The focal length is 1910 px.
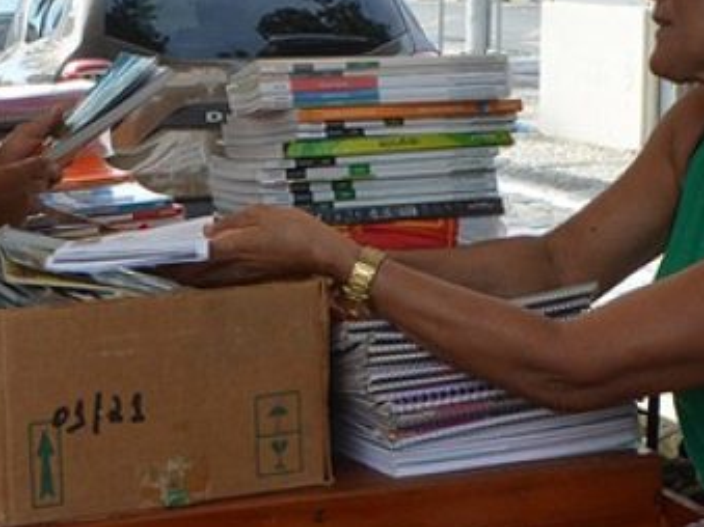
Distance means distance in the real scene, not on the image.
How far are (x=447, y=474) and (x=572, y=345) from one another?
204 millimetres

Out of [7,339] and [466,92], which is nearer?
[7,339]

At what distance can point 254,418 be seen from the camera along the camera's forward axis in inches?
80.1

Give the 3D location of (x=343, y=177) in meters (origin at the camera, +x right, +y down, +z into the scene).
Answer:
(-0.01, -0.11, 2.49)

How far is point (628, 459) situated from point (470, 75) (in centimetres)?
60

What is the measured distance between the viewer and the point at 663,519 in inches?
88.8

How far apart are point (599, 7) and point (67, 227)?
41.2 ft

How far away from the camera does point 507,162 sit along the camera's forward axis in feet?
45.9

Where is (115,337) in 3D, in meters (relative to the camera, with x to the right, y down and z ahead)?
(-0.24, 0.08, 1.94)

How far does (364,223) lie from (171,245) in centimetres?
49

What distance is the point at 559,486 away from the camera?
86.5 inches

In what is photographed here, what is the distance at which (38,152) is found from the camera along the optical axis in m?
2.85

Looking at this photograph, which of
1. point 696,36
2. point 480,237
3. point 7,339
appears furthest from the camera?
point 480,237

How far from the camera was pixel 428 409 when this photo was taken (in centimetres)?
215

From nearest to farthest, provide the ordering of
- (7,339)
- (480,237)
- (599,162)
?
(7,339), (480,237), (599,162)

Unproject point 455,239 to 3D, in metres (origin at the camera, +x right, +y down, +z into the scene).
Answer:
(0.14, -0.03, 2.69)

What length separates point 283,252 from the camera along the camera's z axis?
2.14 meters

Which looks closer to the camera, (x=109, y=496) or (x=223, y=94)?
(x=109, y=496)

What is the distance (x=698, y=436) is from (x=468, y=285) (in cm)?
41

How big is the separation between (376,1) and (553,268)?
658cm

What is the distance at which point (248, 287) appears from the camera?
2.01m

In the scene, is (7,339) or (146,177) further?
(146,177)

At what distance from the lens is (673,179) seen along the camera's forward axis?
8.64 feet
